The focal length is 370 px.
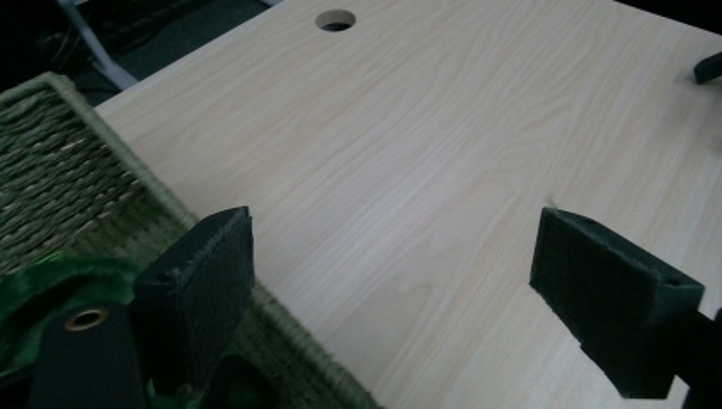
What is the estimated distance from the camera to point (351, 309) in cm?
25.5

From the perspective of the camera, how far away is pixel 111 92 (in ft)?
4.615

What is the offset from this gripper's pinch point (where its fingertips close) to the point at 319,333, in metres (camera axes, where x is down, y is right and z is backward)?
(0.078, -0.038, -0.132)

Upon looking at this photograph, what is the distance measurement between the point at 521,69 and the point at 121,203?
1.314 ft

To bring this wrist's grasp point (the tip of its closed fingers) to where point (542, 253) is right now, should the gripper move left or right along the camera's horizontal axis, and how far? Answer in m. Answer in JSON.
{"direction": "right", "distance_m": 0.036}

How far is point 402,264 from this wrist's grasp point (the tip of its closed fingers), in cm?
16.3

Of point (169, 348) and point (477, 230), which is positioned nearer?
point (169, 348)

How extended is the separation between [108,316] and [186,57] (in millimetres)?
430

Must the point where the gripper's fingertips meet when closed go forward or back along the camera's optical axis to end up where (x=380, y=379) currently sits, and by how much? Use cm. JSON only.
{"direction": "forward", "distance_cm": 11.7}

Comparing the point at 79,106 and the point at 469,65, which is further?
the point at 469,65

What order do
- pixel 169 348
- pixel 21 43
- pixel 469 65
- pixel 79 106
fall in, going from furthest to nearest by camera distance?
pixel 21 43
pixel 469 65
pixel 79 106
pixel 169 348

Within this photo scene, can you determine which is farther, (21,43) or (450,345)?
(21,43)

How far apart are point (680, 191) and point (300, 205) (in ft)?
1.023

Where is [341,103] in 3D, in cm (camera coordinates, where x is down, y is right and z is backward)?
(-10.1, -2.0, -36.7)

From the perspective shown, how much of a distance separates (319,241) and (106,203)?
0.552 ft

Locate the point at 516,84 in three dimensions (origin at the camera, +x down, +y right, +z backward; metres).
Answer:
(-0.123, 0.159, -0.377)

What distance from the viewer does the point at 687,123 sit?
34.3cm

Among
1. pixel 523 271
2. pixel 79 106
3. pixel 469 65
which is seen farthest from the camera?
pixel 469 65

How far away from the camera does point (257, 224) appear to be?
11.57 inches

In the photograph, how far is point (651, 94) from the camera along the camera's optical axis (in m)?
0.364

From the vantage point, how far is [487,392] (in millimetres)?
225

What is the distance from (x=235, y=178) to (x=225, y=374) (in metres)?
0.161

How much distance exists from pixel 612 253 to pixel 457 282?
0.651ft

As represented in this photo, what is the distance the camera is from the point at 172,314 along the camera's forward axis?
62 millimetres

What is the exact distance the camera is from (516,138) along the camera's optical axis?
13.24 inches

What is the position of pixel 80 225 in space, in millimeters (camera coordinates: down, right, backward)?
(16, -214, -280)

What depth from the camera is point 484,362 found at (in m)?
0.235
